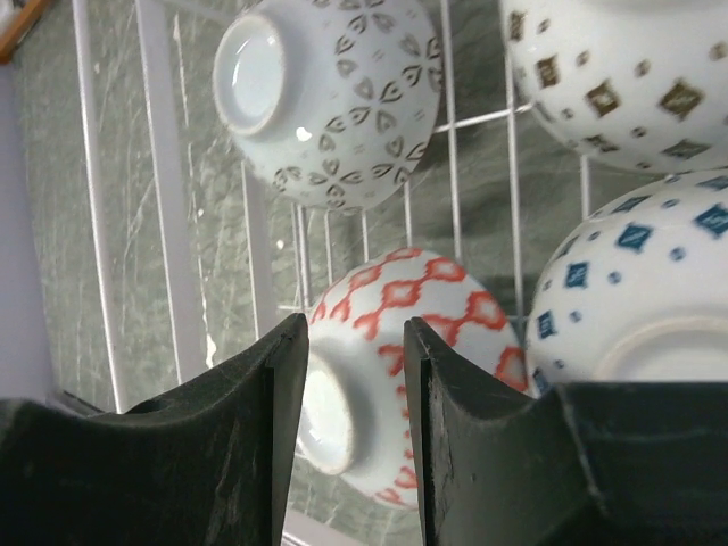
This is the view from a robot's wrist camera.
> lateral offset of the blue-patterned bowl at pixel (630, 302) from the gripper fingers? No need to be exact. Reply in plain English.
For the blue-patterned bowl at pixel (630, 302): 7 centimeters to the right.
